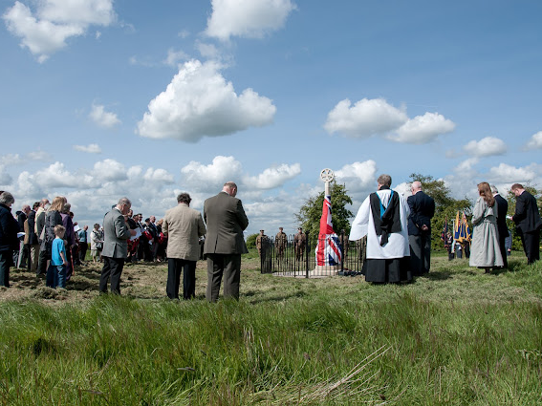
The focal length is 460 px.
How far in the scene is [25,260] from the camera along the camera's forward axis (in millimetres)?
14498

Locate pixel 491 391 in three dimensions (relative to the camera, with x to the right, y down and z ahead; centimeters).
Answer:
(122, 104, 259)

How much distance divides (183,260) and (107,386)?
5.67m

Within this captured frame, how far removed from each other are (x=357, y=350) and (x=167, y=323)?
1619 mm

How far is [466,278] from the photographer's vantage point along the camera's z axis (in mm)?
9360

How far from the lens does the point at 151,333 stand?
3.46m

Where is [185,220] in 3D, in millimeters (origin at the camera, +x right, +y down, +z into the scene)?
(-1502, 305, 8152)

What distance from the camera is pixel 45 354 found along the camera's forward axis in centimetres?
326

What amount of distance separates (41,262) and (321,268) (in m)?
7.65

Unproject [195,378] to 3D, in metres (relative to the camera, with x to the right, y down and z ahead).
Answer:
(-0.46, 1.07, 2.82)

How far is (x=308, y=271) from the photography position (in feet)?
44.7

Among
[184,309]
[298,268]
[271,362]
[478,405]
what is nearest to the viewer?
[478,405]

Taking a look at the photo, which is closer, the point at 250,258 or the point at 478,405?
the point at 478,405

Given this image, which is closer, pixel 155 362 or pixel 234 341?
pixel 155 362

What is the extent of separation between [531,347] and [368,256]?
6007 millimetres

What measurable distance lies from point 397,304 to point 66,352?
126 inches

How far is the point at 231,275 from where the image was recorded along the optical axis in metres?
7.59

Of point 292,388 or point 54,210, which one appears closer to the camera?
point 292,388

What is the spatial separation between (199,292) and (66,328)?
5.56 metres

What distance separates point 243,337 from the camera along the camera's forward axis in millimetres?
3438

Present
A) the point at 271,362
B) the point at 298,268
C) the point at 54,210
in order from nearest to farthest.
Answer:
1. the point at 271,362
2. the point at 54,210
3. the point at 298,268

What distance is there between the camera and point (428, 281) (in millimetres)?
9054

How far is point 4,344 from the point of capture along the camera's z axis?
3.49m
